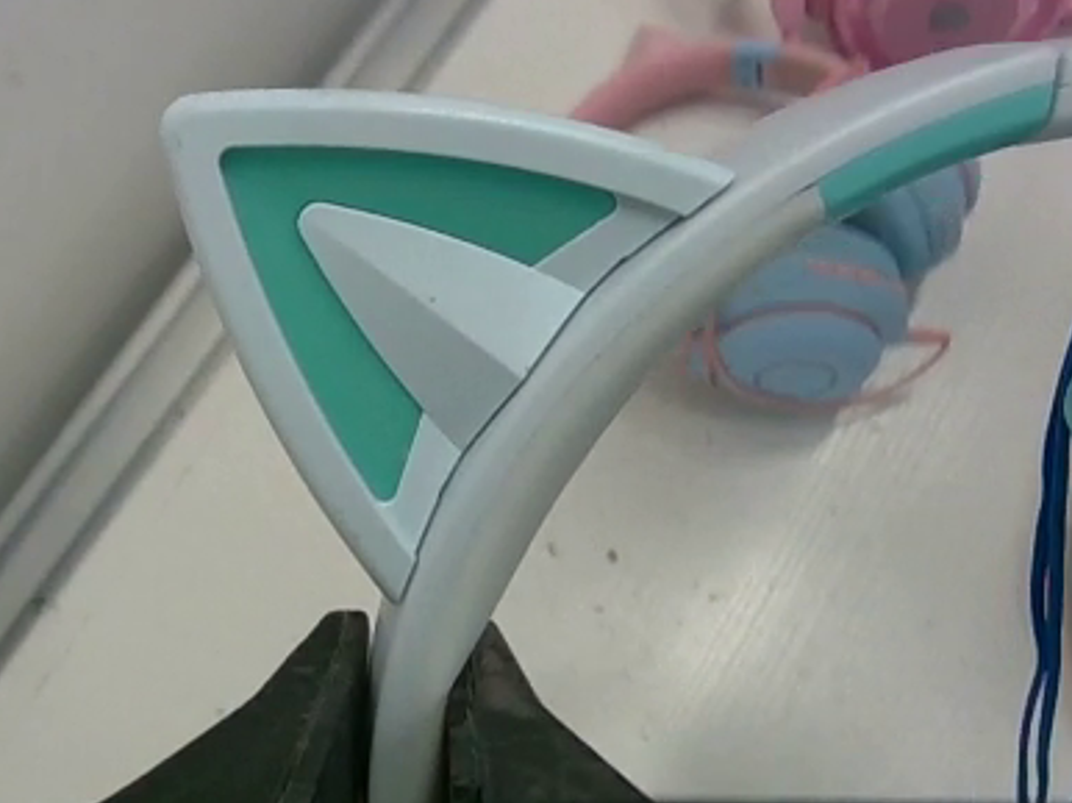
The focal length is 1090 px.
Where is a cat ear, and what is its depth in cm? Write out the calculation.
Location: (390, 262)
Edge pixels: (199, 98), (534, 365)
Size in pixels = sqrt((534 - 199)^2 + (365 - 98)^2) = 428 px
Physical size: about 4.3 cm
Distance from the camera = focal length * physical size / size in pixels = 1090 * 4.3 / 428 = 11.0 cm
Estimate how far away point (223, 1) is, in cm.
50.7
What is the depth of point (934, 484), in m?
0.472
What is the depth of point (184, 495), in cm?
51.2
